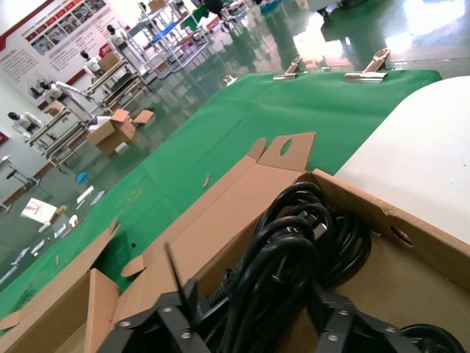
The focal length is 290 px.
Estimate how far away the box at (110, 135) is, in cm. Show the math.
Real size ≈ 60.5 cm
Edges: (97, 147), (129, 120)
Size in the image = √((129 − 97)² + (147 − 120)²) = 42 px
Depth = focal length × real size / size in the image = 290 × 60.5 / 42 = 417.7 cm
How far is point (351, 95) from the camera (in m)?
0.431
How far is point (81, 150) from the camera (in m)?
6.126
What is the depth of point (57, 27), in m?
6.008
